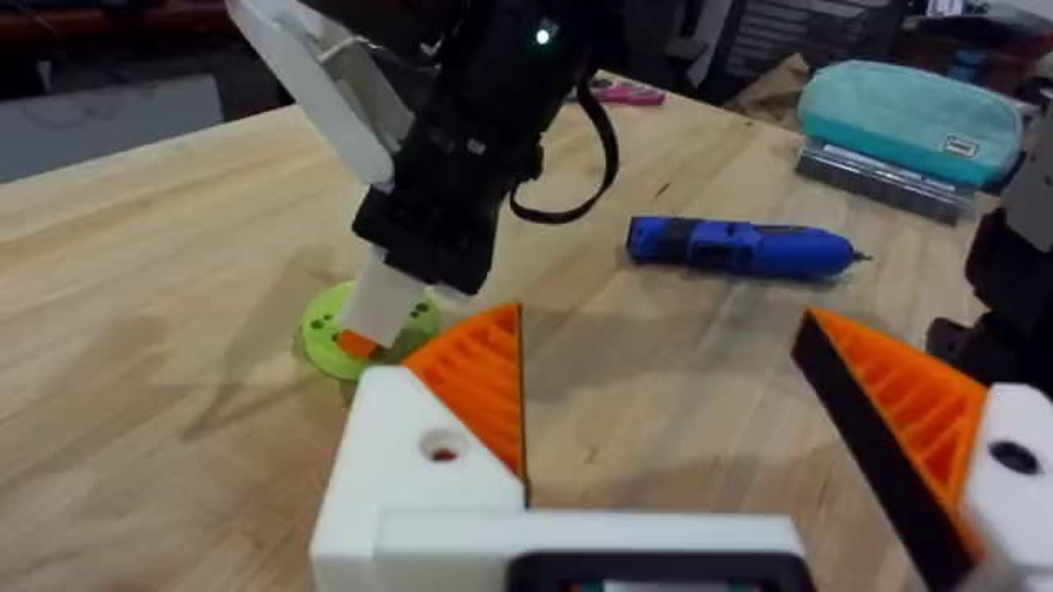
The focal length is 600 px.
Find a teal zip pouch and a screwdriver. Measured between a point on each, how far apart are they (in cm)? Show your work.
Teal zip pouch: pixel (909, 114), depth ≈ 70.2 cm
Screwdriver: pixel (736, 244), depth ≈ 52.0 cm
Offset in the image plane ≈ 31.7 cm
Depth offset = 70.2 - 52.0 = 18.2 cm
Distance = √(offset in the image plane² + depth offset²) = √(31.7² + 18.2²) = 36.6 cm
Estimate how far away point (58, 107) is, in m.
1.272
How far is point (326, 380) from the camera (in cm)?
37.7
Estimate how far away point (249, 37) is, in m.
0.245
